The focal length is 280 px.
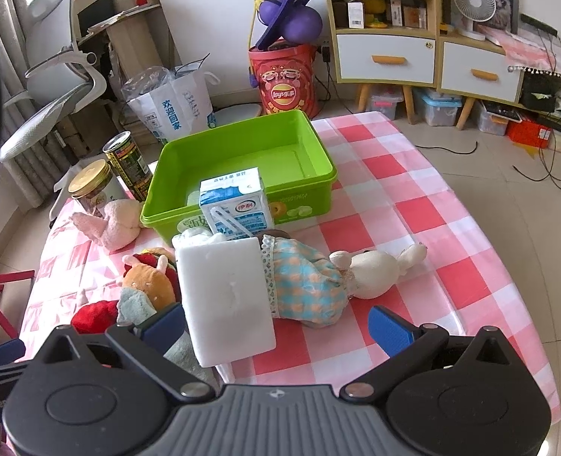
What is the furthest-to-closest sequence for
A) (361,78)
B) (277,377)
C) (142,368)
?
(361,78) → (277,377) → (142,368)

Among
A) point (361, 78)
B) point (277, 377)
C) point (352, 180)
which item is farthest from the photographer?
point (361, 78)

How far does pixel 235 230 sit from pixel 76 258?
0.347m

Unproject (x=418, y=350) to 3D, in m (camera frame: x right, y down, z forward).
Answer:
(0.041, 0.036, 0.070)

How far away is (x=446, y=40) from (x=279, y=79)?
2.223 feet

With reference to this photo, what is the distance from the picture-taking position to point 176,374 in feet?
0.196

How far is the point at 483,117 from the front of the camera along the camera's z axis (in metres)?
0.905

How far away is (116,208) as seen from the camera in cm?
37.1

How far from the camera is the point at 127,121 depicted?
1233 millimetres

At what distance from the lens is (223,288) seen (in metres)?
0.216

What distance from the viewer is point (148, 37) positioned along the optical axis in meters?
1.097

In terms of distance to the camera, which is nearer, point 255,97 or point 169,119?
point 169,119

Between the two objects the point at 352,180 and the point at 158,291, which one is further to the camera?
the point at 352,180

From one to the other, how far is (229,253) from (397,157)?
342 millimetres

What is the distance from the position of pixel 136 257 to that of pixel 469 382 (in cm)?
31.1

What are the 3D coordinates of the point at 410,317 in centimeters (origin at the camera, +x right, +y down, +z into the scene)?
(13.3, 9.0, 25.5)

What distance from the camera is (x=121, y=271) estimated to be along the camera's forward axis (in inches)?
14.50

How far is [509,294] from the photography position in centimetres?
23.9

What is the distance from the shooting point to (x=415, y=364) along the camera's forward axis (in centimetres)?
6.4

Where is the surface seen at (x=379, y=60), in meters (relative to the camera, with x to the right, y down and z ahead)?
(0.357, -0.609, 0.838)

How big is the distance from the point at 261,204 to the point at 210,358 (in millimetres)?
152

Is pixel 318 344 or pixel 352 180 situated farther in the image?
pixel 352 180

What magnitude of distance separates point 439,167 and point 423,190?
0.617 metres
